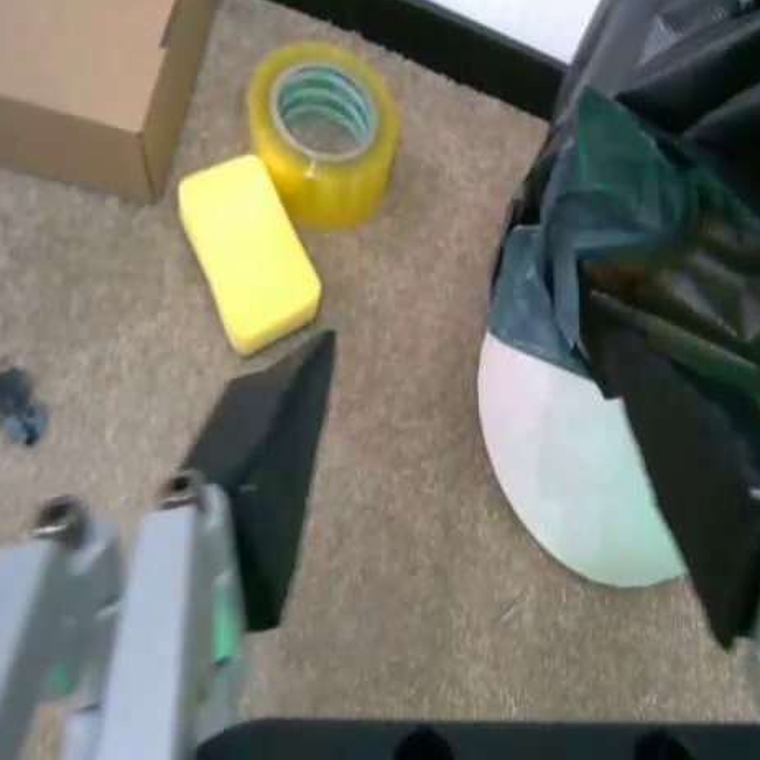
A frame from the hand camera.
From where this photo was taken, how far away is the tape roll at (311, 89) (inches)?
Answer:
~18.2 inches.
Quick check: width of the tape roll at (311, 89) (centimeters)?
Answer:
~11.8 centimeters.
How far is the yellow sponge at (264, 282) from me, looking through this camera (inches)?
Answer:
~15.0 inches.
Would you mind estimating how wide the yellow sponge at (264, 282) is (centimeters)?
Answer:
~6.6 centimeters.
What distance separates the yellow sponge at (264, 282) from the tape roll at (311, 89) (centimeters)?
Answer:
~15.8 centimeters.
